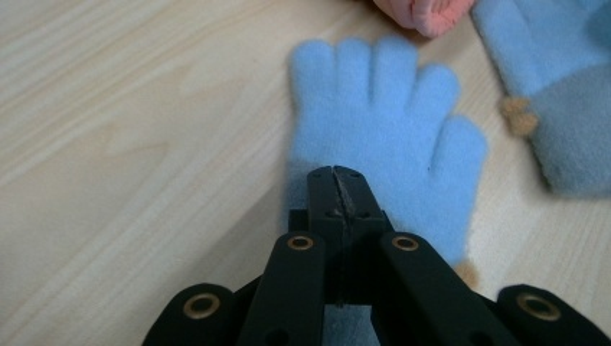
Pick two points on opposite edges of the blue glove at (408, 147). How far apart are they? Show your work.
Physical size ≈ 7.7 cm
Edges: (298, 123), (482, 163)
Apparent size = √((482 - 298)² + (163 - 123)²) = 188 px
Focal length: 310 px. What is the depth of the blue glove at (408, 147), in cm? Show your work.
Distance from the camera = focal length · physical size / apparent size = 310 · 7.7 / 188 = 12.7 cm
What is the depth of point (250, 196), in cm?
12.0
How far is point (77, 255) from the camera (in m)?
0.108
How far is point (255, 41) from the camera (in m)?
0.141
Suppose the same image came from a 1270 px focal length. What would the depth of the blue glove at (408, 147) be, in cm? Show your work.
Distance from the camera = focal length · physical size / apparent size = 1270 · 7.7 / 188 = 52.0 cm
